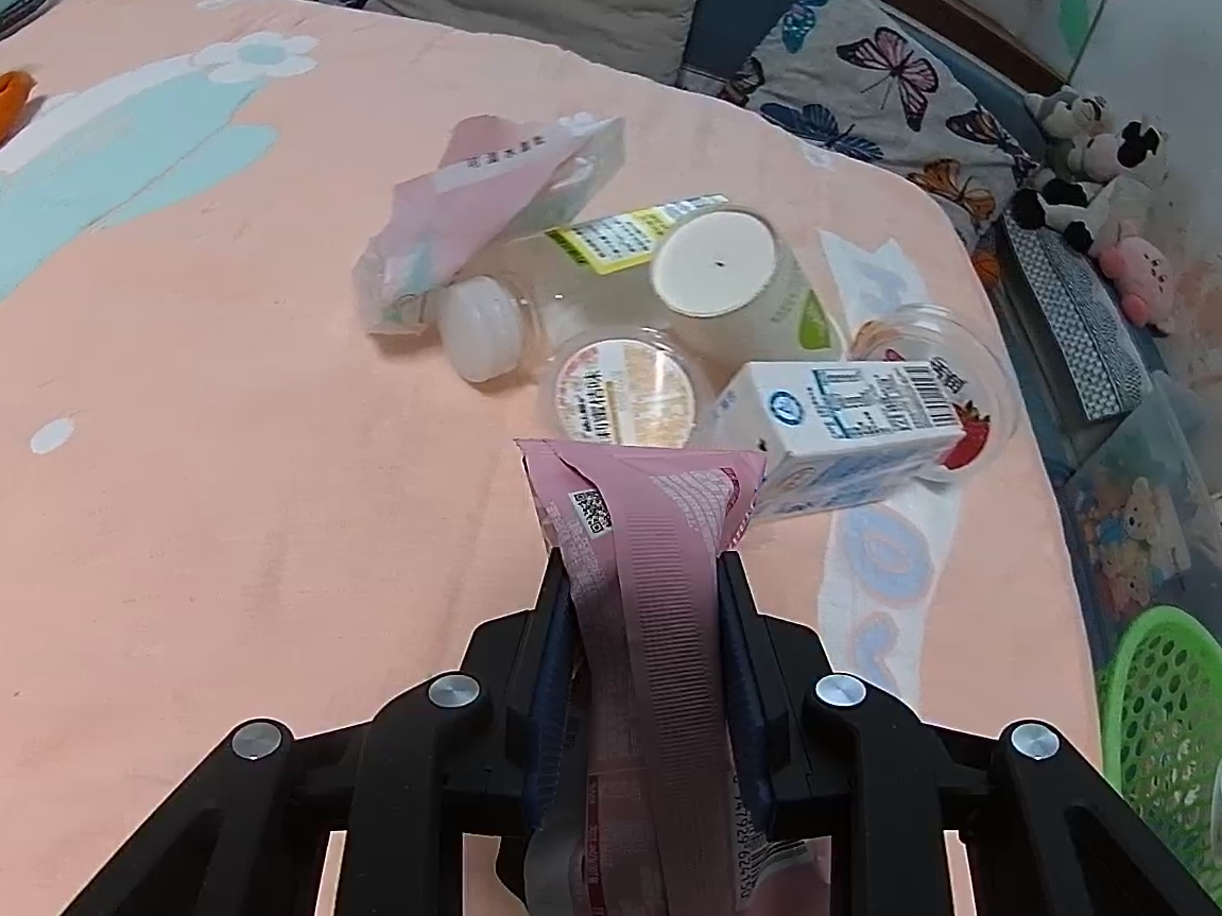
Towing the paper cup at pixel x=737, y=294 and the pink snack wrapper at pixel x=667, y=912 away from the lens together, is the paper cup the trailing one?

No.

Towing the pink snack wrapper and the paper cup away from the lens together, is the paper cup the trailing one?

No.

